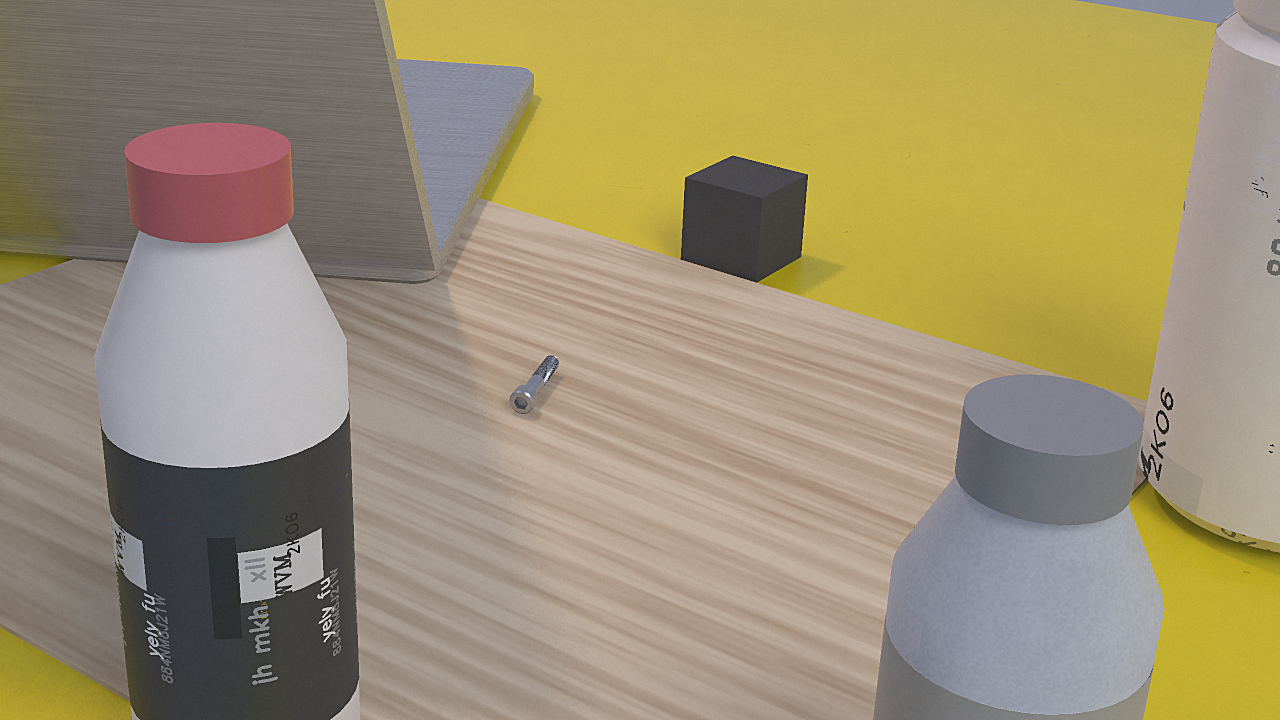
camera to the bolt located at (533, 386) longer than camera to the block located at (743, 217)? no
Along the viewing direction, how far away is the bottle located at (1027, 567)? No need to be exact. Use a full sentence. The bottle located at (1027, 567) has a depth from the camera of 29 cm.
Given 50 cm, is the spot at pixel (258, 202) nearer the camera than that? yes
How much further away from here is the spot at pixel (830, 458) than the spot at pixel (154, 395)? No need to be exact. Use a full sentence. Along the optical axis, the spot at pixel (830, 458) is offset behind the spot at pixel (154, 395) by 19 cm.
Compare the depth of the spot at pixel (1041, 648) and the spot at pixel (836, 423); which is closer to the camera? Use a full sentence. Between the spot at pixel (1041, 648) and the spot at pixel (836, 423), the one closer to the camera is the spot at pixel (1041, 648).
